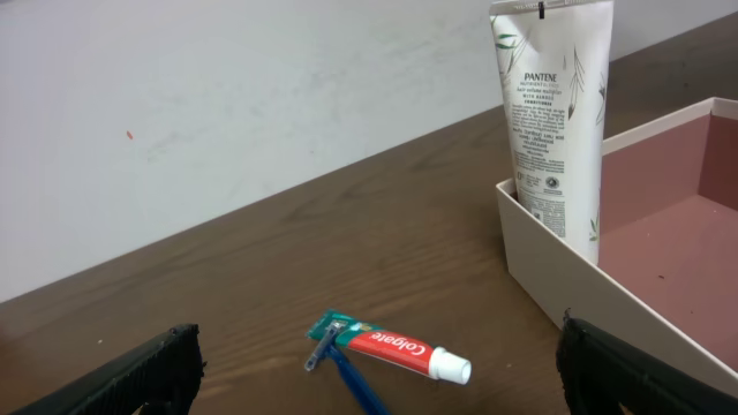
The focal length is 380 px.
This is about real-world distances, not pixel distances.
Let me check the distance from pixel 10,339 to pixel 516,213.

roughly 25.1 inches

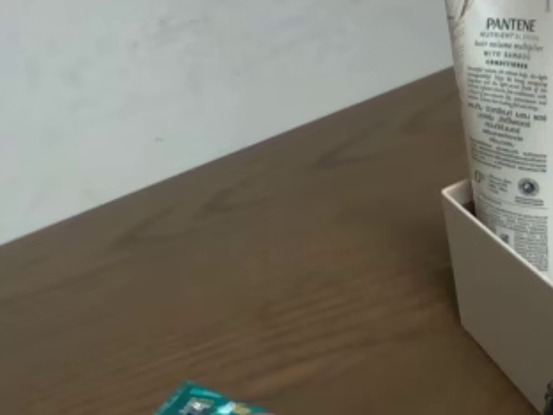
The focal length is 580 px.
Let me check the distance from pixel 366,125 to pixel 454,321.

roughly 11.9 inches

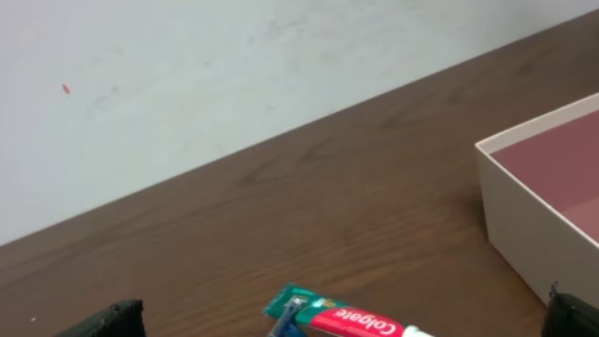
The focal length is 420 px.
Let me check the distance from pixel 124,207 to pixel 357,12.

roughly 16.8 inches

